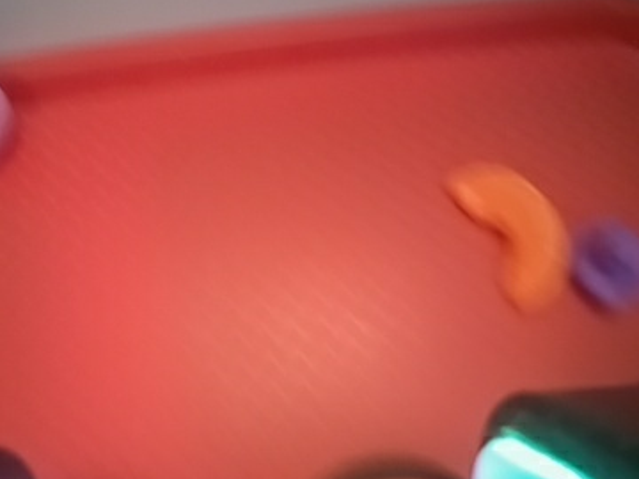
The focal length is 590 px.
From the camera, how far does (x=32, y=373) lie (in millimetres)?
237

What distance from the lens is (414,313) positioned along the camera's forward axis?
0.260 meters

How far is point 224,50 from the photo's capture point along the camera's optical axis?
29.3 centimetres

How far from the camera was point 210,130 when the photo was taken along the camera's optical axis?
0.938ft

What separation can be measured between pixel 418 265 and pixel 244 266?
0.078 metres

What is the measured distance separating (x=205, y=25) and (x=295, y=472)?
0.218 meters

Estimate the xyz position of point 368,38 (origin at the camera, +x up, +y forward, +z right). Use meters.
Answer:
(0.101, 0.301, 0.025)

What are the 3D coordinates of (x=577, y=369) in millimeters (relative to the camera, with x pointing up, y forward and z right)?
(-56, 255, 112)

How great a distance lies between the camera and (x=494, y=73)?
1.012 ft

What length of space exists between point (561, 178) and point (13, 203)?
26.1 cm

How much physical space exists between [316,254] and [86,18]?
6.35 inches

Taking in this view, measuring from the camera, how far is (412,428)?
0.793ft

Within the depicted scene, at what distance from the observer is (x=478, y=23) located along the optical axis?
0.306 meters

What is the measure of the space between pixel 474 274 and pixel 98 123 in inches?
7.61

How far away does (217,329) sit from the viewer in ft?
0.823

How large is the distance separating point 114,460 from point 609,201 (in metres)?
0.253

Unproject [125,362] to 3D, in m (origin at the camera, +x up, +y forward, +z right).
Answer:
(-0.052, 0.242, -0.083)

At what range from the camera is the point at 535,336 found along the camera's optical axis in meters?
0.260
